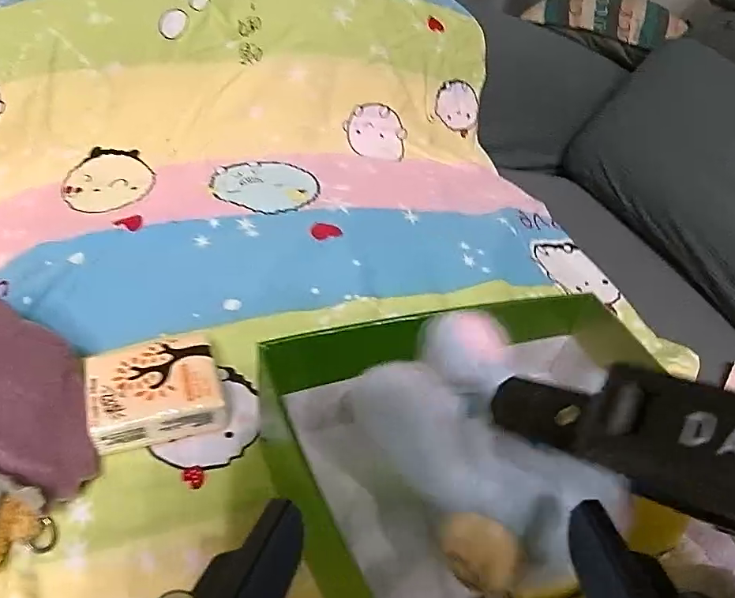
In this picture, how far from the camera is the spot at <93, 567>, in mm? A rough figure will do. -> 169 millimeters.
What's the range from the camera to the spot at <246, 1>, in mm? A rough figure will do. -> 459 millimeters.
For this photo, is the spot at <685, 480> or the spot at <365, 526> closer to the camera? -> The spot at <685, 480>.
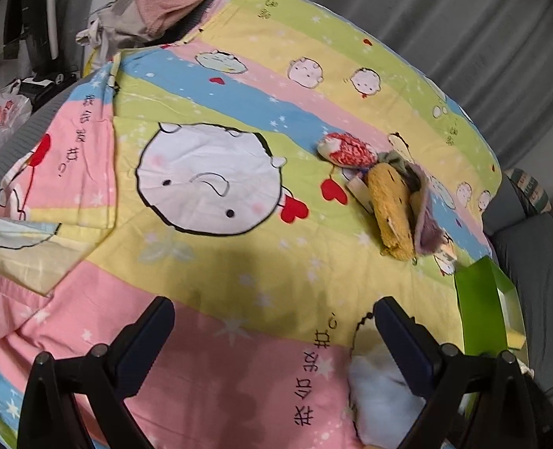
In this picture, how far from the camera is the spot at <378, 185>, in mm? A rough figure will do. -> 236 millimeters.
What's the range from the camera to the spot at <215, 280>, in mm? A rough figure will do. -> 169 millimeters.
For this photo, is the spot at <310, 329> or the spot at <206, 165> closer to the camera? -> The spot at <310, 329>.
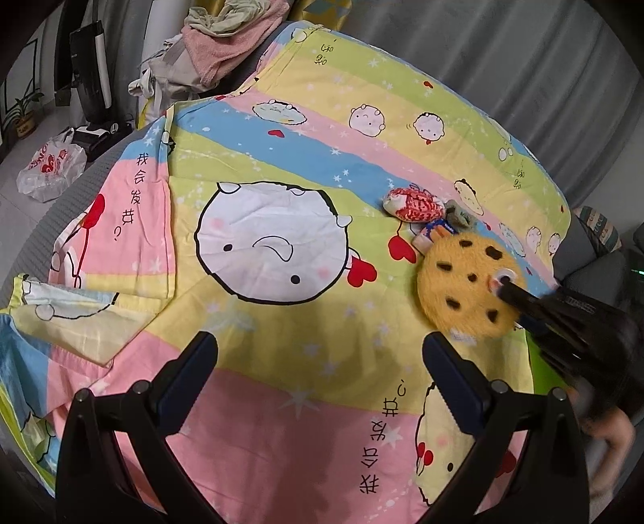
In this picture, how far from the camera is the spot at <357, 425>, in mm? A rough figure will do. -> 150 millimeters.
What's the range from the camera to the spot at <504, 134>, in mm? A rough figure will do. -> 481 millimeters.
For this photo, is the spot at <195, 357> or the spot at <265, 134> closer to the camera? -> The spot at <195, 357>.
